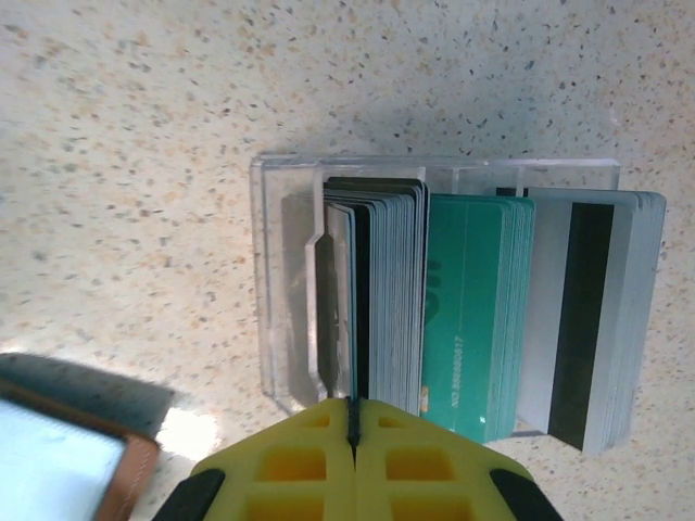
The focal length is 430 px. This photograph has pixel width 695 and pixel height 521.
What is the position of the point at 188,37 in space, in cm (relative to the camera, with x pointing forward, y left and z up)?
(15.5, 5.9, 8.4)

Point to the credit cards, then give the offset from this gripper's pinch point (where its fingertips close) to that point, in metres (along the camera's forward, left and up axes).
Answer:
(478,315), offset (0.049, -0.042, 0.018)

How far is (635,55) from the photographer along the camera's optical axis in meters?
0.207

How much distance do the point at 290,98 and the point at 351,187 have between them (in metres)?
0.051

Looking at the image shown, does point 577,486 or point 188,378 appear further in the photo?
point 577,486

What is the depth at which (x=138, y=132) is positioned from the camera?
0.157 metres

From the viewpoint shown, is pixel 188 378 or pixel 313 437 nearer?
pixel 313 437

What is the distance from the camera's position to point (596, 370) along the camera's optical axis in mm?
139

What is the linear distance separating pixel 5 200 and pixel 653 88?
29.2 cm

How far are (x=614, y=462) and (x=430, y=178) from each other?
224 mm

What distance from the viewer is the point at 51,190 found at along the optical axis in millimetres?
154

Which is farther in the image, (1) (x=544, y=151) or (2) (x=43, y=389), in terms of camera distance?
(1) (x=544, y=151)

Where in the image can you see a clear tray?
[285,304]

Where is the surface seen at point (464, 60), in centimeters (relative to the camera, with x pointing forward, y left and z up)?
(18.4, -5.0, 8.9)

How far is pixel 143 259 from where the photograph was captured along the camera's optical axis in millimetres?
167

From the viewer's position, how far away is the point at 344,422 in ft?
0.255

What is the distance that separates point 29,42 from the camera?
0.468 feet

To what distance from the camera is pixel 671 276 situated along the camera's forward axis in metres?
0.245

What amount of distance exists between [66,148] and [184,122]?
4.2 centimetres
